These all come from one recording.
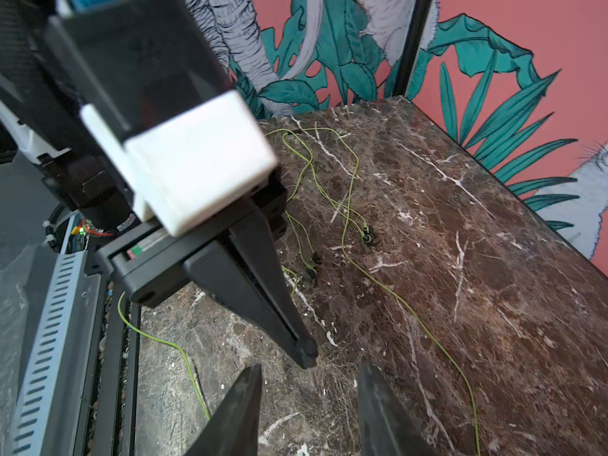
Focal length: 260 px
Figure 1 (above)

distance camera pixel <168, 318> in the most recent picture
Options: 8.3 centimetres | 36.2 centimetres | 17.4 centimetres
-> 36.2 centimetres
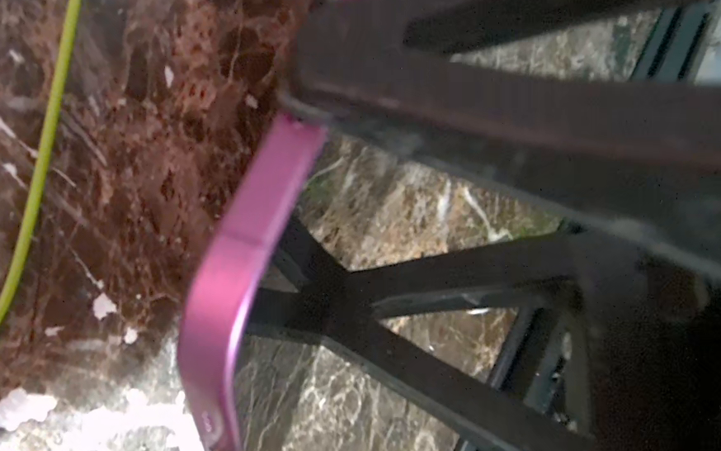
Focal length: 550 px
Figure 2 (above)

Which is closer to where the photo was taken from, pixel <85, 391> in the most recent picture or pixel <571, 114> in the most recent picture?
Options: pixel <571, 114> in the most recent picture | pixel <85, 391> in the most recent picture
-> pixel <571, 114> in the most recent picture
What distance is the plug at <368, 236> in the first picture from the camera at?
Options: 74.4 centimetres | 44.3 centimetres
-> 44.3 centimetres
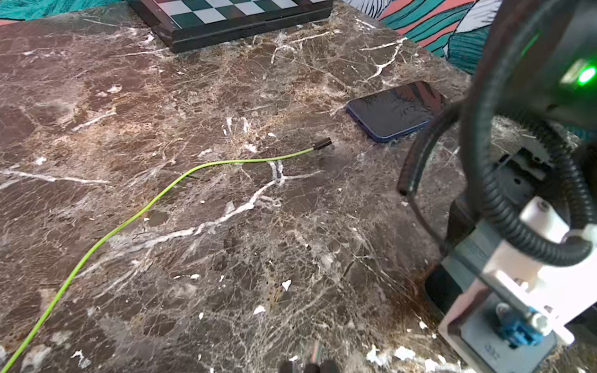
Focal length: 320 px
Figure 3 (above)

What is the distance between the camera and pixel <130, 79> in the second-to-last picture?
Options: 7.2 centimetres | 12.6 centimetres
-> 12.6 centimetres
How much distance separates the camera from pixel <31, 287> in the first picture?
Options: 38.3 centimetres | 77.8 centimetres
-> 38.3 centimetres
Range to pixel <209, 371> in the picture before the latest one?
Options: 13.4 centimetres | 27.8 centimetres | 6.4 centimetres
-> 6.4 centimetres
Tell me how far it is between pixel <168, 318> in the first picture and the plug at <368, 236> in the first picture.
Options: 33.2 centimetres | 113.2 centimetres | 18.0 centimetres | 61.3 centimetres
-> 33.2 centimetres
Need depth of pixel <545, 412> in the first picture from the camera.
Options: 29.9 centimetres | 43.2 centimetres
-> 29.9 centimetres
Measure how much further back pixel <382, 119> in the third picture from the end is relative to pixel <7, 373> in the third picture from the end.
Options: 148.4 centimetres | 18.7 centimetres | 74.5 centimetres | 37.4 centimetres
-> 37.4 centimetres
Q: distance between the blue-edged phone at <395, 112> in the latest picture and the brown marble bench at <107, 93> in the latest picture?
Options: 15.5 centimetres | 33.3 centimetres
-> 33.3 centimetres
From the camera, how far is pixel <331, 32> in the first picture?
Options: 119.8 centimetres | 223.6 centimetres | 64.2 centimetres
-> 64.2 centimetres
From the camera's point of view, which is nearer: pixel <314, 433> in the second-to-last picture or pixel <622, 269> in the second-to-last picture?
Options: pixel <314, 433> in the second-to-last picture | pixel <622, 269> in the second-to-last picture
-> pixel <622, 269> in the second-to-last picture
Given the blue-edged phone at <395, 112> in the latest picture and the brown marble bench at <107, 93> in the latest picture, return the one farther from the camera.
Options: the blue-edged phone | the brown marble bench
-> the blue-edged phone
